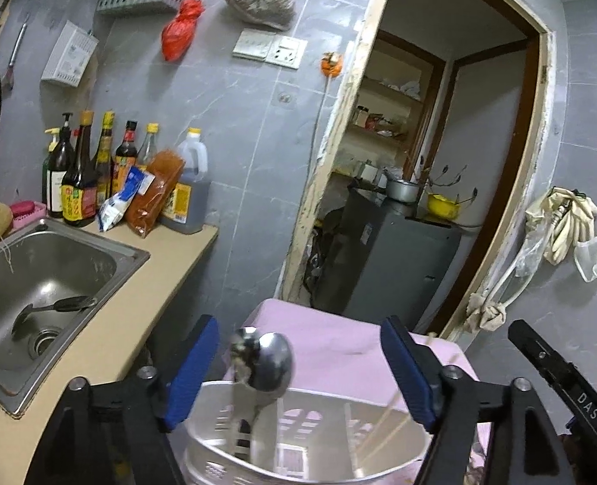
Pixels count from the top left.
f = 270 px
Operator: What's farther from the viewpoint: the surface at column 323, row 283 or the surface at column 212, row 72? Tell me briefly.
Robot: Looks like the surface at column 323, row 283.
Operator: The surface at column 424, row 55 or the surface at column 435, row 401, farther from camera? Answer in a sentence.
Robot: The surface at column 424, row 55 sits farther back.
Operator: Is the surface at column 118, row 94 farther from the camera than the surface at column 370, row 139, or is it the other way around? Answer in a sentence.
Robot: The surface at column 370, row 139 sits farther back.
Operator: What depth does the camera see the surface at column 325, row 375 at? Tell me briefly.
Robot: 341 mm, roughly.
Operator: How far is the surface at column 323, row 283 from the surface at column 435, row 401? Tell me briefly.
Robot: Straight line: 1618 mm.
